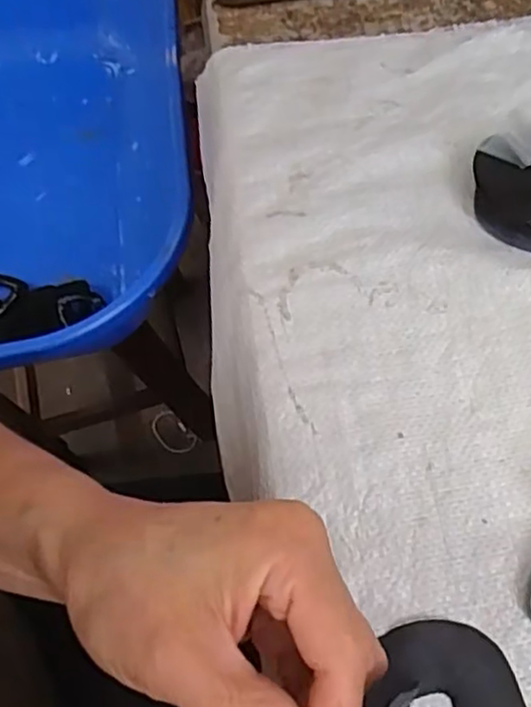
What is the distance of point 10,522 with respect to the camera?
0.25 metres

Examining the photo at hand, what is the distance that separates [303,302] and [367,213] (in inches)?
2.94

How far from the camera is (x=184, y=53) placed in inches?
41.75

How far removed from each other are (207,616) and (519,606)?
0.529 feet

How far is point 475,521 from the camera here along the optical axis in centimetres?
30.6

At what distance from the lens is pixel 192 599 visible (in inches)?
7.83

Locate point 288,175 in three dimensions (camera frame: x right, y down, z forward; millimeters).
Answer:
(18, -111, 409)

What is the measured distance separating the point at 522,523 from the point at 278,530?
0.16m

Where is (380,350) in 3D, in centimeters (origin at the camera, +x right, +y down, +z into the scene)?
(6.5, -0.2, 35.2)

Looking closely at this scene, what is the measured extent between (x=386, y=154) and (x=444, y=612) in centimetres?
27.2

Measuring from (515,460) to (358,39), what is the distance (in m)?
0.32

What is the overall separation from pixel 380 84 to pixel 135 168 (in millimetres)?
371

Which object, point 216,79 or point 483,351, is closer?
point 483,351

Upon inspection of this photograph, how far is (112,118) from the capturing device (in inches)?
31.38

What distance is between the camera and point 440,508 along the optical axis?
31.1 cm

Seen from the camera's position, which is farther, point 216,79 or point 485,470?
point 216,79

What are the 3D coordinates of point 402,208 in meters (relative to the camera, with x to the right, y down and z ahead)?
(0.086, -0.089, 0.393)

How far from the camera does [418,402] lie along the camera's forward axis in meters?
0.34

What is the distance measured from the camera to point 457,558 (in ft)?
0.99

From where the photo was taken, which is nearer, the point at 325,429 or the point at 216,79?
the point at 325,429

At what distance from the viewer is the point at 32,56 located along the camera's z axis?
0.85 metres
